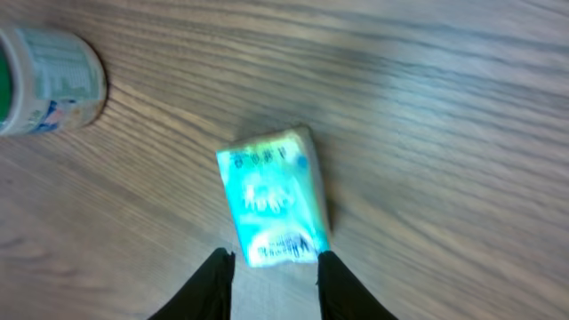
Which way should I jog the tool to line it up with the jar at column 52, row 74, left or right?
That's left.

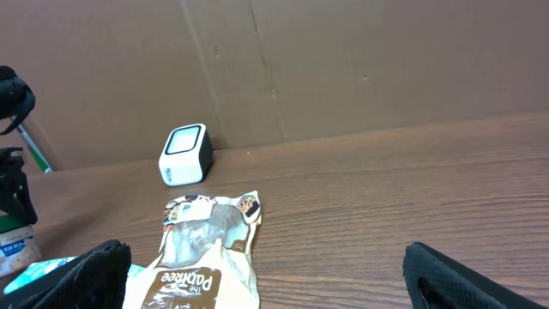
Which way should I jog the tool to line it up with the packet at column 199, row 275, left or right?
That's left.

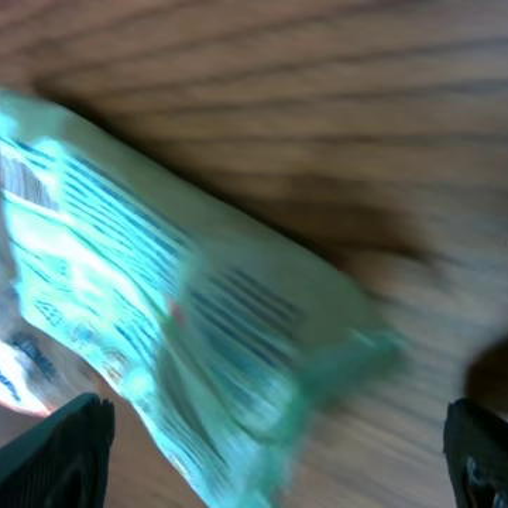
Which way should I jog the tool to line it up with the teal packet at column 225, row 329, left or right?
That's left.

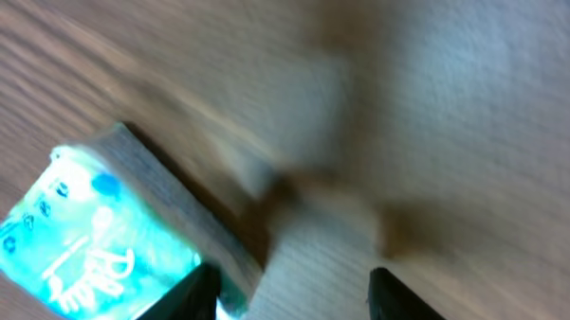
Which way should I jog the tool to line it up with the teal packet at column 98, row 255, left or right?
That's left.

